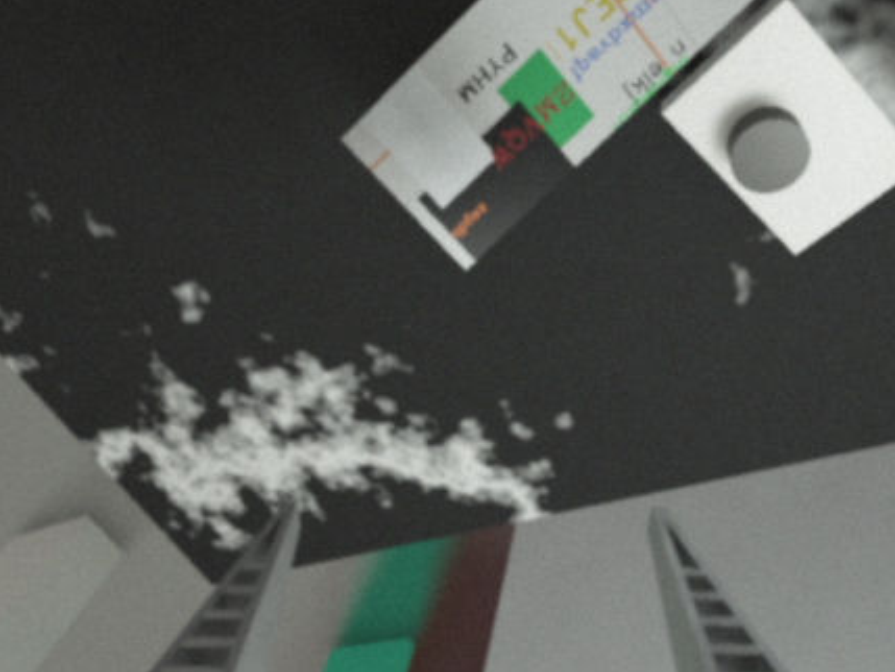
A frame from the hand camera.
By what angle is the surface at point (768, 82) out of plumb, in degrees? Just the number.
90
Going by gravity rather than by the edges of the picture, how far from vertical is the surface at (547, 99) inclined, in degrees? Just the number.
66
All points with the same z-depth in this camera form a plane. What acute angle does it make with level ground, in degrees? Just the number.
35
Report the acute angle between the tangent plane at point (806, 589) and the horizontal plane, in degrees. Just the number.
90
